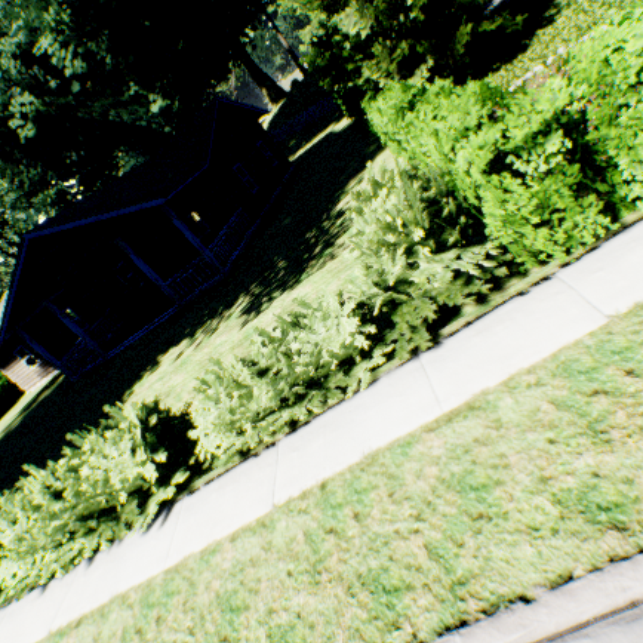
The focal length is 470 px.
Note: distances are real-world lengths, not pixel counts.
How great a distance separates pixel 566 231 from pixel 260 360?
163 inches

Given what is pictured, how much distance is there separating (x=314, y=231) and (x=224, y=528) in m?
10.0

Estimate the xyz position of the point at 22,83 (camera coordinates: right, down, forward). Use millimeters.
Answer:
(-17797, -14165, 26641)

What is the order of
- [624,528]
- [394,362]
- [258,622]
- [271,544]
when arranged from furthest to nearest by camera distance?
[394,362] > [271,544] > [258,622] > [624,528]

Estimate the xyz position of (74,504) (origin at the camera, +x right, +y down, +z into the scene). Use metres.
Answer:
(-3.75, 2.75, 7.12)

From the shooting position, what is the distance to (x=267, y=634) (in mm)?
4263

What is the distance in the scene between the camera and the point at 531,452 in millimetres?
3978

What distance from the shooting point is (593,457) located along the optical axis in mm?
3632

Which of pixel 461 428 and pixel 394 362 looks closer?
pixel 461 428

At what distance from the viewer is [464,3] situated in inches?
528

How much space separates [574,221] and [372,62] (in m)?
11.8

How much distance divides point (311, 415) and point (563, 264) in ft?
11.8

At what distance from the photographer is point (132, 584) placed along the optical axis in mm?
6165

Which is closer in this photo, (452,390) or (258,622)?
(258,622)

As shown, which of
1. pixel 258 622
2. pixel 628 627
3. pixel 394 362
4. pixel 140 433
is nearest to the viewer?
pixel 628 627

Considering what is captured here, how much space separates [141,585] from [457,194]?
682 centimetres

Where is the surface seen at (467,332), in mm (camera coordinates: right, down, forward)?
(1699, 117, 5688)

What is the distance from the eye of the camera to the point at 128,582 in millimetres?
6255

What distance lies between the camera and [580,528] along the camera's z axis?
3.33 m

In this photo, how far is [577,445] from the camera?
12.4ft

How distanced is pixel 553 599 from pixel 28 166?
3381cm

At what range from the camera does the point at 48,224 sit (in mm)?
17480

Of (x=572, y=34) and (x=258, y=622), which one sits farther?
(x=572, y=34)
